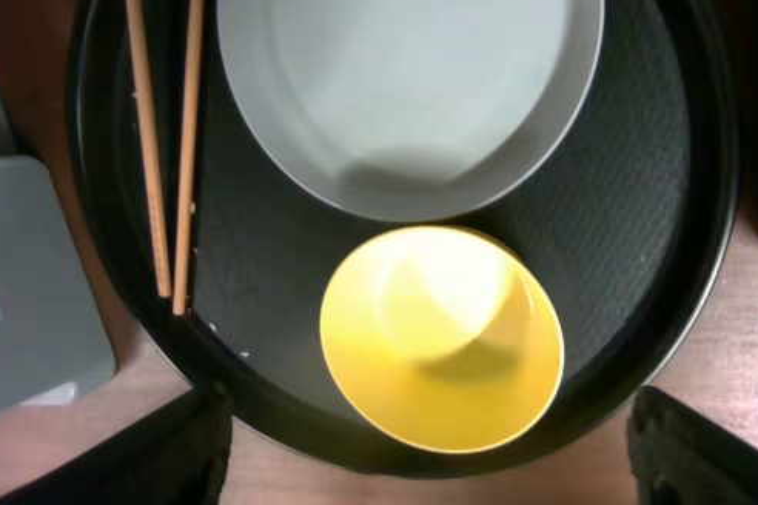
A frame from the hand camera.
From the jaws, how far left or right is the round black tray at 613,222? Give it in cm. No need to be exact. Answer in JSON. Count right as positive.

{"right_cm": 9}

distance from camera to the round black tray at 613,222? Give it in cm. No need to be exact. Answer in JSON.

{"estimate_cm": 25}

